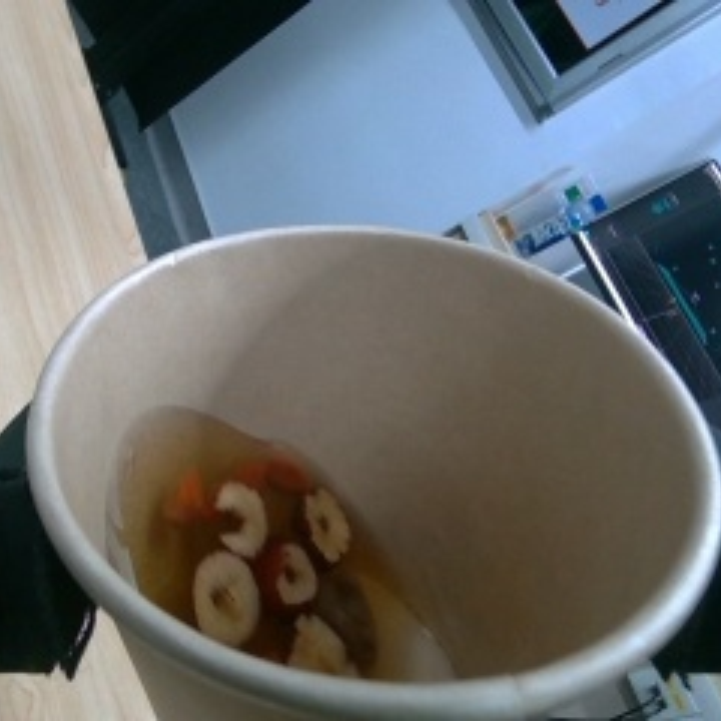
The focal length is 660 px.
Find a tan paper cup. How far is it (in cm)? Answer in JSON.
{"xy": [494, 419], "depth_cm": 10.3}
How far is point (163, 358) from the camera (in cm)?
9.6
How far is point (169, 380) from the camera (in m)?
0.099
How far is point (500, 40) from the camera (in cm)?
135.9
